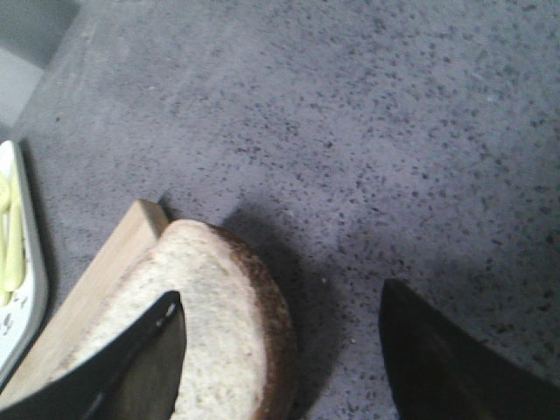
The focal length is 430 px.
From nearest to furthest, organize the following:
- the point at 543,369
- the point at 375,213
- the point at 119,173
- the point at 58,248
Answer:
the point at 543,369, the point at 375,213, the point at 119,173, the point at 58,248

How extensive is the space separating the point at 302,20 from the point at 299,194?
10.3cm

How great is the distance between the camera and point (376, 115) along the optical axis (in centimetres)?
18.7

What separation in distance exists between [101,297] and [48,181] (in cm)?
20.3

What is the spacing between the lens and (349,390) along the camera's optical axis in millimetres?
159

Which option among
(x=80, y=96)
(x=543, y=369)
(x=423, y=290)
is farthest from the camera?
(x=80, y=96)

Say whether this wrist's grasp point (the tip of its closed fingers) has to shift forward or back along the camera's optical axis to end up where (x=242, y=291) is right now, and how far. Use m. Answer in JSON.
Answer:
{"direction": "forward", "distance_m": 0.045}

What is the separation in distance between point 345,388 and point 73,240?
26.1 centimetres

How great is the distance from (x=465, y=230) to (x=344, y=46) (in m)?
0.11

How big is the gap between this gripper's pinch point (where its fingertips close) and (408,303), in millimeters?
34

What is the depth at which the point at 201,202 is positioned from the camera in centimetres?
24.8

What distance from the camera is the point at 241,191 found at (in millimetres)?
229

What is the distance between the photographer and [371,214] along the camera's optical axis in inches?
6.84

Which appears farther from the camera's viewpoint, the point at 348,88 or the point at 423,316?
the point at 348,88

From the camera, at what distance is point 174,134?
289mm

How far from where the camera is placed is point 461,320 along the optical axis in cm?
14.1

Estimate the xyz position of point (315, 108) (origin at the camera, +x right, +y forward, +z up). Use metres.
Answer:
(0.019, 0.211, 0.045)

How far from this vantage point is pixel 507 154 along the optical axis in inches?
5.80

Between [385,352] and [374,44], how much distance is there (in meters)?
0.14

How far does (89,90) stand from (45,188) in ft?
0.33

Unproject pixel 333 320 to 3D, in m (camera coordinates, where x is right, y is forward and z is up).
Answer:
(0.022, 0.171, -0.048)

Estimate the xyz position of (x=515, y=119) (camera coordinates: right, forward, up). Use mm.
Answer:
(82, 149, 28)

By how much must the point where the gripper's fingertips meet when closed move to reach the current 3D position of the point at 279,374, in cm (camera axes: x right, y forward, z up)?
(-0.2, 3.0, -2.7)

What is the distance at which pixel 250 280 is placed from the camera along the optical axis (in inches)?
6.37

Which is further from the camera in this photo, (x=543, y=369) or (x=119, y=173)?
(x=119, y=173)

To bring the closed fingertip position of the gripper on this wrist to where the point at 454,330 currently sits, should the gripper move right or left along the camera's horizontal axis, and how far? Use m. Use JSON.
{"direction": "right", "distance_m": 0.032}

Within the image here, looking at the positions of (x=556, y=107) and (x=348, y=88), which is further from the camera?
(x=348, y=88)
